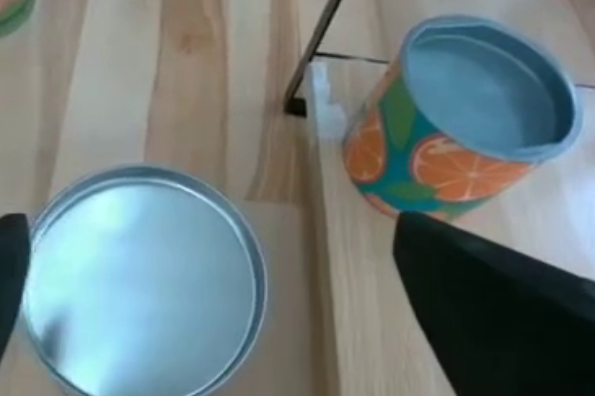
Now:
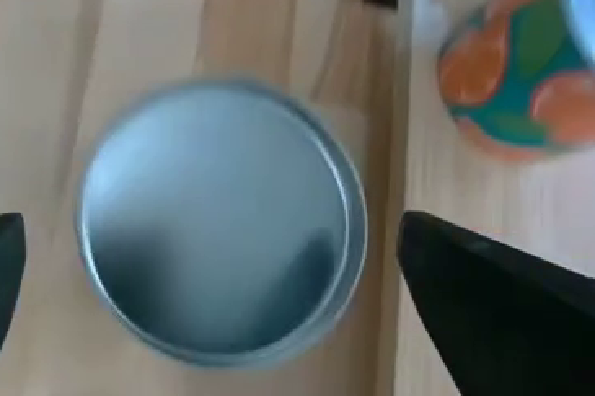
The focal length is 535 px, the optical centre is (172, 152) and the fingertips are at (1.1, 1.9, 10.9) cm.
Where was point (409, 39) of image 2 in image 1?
[317, 137]
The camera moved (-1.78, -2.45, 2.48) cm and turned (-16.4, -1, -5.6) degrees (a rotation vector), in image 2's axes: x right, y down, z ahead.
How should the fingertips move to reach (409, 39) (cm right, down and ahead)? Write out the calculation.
Match in image 1: (317, 137)
Lens distortion: small
Corrected for the turn = (317, 137) rotated by (16.4, 1, 5.6) degrees = (343, -6)
Parallax in x = 343 − 409 = -66 px
Pixels from centre = 343 − 172 = 171 px
Depth = (focal length × move right − pixels from centre × move ahead) ÷ parallax = (535 × (-1.78) − 171 × 2.48) ÷ (-66) = (-952.3 − 424.08) ÷ (-66) = -1376.38 ÷ (-66) = 20.9 cm
Right of the camera = (x − centre x) × depth ÷ focal length = (409 − 172) × 20.9 ÷ 535 = 9.3 cm
Down from the camera = (y − centre y) × depth ÷ focal length = (39 − 152) × 20.9 ÷ 535 = -4.4 cm
Offset = (right, down, depth) − fingertips = (9.3, -4.4, 20.9) − (1.1, 1.9, 10.9) = (8.2, -6.3, 10.0) cm
Would the fingertips close on that exact spot? no
